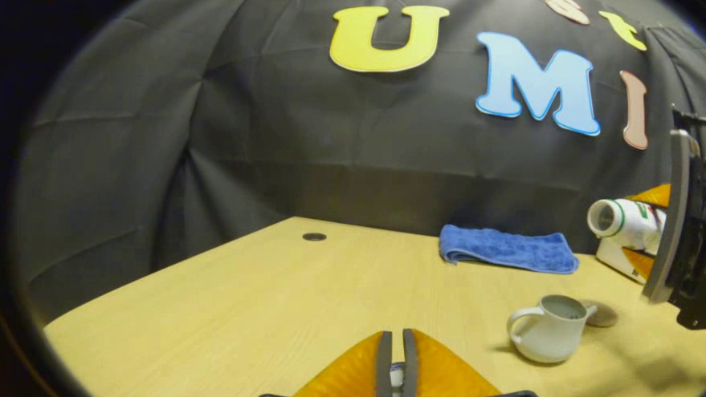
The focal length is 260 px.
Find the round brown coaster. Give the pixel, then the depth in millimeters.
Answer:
(602, 314), 225 millimeters

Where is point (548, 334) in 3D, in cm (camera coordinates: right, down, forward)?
(20.3, 16.1, 17.5)

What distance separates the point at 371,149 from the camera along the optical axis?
26.87 inches

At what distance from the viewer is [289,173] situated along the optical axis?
0.746m

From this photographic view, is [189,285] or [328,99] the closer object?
[189,285]

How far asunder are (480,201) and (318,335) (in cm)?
55.8

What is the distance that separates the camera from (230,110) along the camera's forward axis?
0.716m

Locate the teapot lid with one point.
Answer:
[397,374]

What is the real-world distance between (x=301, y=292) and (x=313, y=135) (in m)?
0.497

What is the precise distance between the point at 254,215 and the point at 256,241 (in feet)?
0.835

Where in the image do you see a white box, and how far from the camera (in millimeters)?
(613,257), 400 millimeters

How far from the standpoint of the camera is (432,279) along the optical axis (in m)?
0.426

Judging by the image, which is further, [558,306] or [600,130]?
[600,130]

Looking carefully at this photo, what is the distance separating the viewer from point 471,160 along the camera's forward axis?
2.018ft

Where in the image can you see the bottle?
[621, 218]

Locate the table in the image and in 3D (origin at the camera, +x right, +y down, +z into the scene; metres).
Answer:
(263, 305), at (-0.129, 0.161, 0.313)

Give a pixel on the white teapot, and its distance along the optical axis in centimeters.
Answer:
(548, 321), 18.0 centimeters

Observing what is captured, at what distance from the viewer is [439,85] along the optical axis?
0.619 m

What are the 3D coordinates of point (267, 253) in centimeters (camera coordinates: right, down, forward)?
(-18.2, 12.4, 50.9)

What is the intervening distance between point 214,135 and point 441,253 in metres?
0.785

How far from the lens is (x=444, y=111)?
623 millimetres

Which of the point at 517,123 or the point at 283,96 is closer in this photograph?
the point at 517,123

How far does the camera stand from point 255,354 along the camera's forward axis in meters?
0.210
